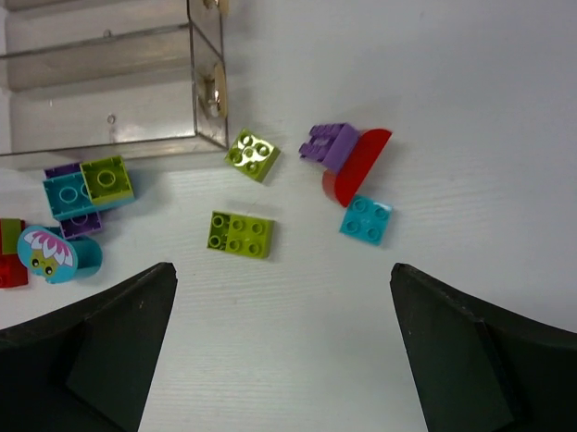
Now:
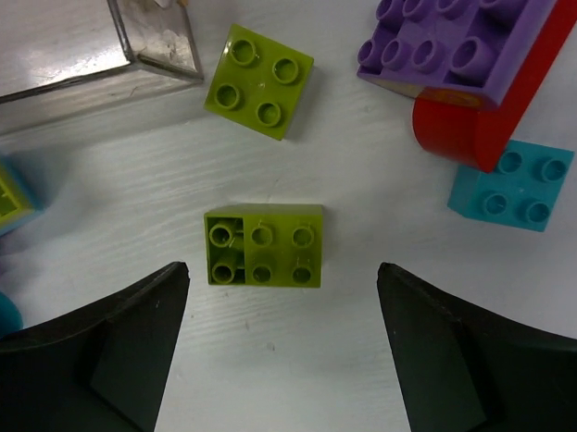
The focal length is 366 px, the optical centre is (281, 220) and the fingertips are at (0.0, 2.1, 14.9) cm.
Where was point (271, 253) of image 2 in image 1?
[241, 234]
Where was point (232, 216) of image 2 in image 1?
[225, 213]
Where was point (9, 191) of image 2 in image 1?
[129, 182]
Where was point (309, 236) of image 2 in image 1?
[260, 228]
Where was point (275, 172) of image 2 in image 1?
[254, 199]
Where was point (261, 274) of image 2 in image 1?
[233, 244]
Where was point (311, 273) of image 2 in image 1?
[258, 248]
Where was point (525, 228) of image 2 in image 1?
[367, 241]
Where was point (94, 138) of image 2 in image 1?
[171, 169]
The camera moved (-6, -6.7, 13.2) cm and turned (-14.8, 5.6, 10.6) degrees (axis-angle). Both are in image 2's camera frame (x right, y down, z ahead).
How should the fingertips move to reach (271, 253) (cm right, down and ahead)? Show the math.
Match in image 1: (241, 234)
Lens distortion: small
Corrected for the turn = (241, 234) rotated by (14.8, -5.6, -10.6) degrees = (197, 149)
Shift in y = 149 - 253 = -104 px
Pixels from centre = 149 - 220 = -71 px
Depth = (focal length · move down - pixels from centre · move ahead) / shift = (366 · (-6.7) - (-71) · 13.2) / (-104) = (-2452.2 - (-937.2)) / (-104) = -1515 / (-104) = 14.6 cm
Right of the camera = (x - centre x) · depth / focal length = (271 - 281) · 14.6 / 366 = -0.4 cm
Down from the camera = (y - centre y) · depth / focal length = (253 - 220) · 14.6 / 366 = 1.3 cm
Offset = (right, down, depth) - fingertips = (-0.4, 1.3, 14.6) - (0.0, 2.1, 14.9) = (-0.4, -0.8, -0.3) cm
If I closed now, would that point be between the fingertips? yes
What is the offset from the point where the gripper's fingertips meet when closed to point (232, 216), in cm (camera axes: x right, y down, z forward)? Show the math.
Match in image 1: (225, 213)
Lens distortion: small
Corrected for the turn = (225, 213) rotated by (14.8, -5.6, -10.6) degrees = (176, 130)
Shift in y = 130 - 216 = -86 px
Pixels from centre = 130 - 220 = -90 px
Depth = (focal length · move down - pixels from centre · move ahead) / shift = (366 · (-6.7) - (-90) · 13.2) / (-86) = (-2452.2 - (-1188)) / (-86) = -1264.2 / (-86) = 14.7 cm
Right of the camera = (x - centre x) · depth / focal length = (232 - 281) · 14.7 / 366 = -2.0 cm
Down from the camera = (y - centre y) · depth / focal length = (216 - 220) · 14.7 / 366 = -0.2 cm
Offset = (right, down, depth) - fingertips = (-2.0, -0.2, 14.7) - (0.0, 2.1, 14.9) = (-2.0, -2.3, -0.2) cm
If I closed now, would that point be between the fingertips? no
